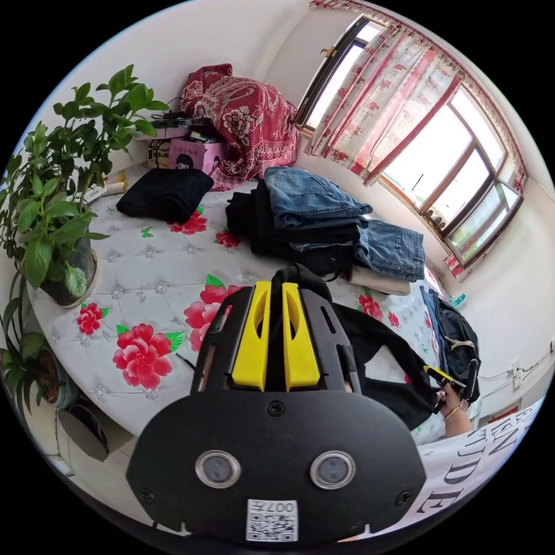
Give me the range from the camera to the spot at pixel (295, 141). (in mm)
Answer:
1224 millimeters
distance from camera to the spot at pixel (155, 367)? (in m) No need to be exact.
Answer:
0.24 meters
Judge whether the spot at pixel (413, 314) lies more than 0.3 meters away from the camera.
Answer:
yes
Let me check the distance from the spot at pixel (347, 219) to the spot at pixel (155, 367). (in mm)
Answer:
629 millimeters
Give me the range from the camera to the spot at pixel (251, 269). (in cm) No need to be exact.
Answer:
49 centimeters
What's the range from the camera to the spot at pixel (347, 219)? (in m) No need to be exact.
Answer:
0.46 meters
